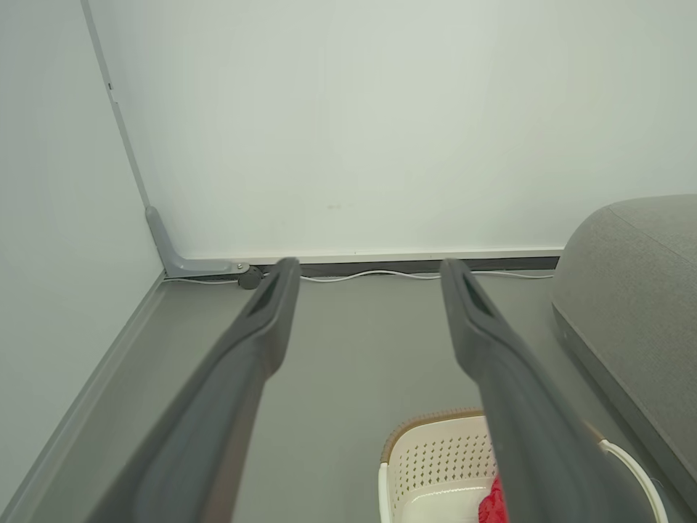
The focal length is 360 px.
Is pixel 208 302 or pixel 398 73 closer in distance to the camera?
pixel 398 73

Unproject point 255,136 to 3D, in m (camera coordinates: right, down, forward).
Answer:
(-0.191, -0.260, 0.723)

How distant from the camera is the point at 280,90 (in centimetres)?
67.5

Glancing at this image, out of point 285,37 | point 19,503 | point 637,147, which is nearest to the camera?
point 19,503

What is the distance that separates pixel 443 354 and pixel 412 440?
11.30 inches

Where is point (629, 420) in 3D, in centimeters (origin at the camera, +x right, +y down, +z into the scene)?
(43.7, 24.8, 52.3)

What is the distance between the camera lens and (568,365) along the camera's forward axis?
67.4 centimetres

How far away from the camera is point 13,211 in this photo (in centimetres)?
44.9

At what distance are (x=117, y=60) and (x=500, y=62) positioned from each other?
720 mm

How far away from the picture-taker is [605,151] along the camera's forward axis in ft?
2.510

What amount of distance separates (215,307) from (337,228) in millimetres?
345

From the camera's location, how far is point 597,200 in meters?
0.836

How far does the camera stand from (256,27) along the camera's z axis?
611 mm

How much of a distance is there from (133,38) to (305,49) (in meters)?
0.306

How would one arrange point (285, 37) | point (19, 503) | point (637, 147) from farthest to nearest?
1. point (637, 147)
2. point (285, 37)
3. point (19, 503)

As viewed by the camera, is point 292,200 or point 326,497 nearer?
point 326,497

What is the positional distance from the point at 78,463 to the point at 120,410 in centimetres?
9.5

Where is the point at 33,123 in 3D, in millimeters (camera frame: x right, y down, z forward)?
(-438, -191, 474)

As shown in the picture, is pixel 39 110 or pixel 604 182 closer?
pixel 39 110

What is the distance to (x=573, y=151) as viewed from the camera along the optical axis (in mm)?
765

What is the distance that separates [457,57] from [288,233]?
52.4 centimetres

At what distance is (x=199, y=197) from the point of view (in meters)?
0.795

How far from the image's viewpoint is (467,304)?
0.089m
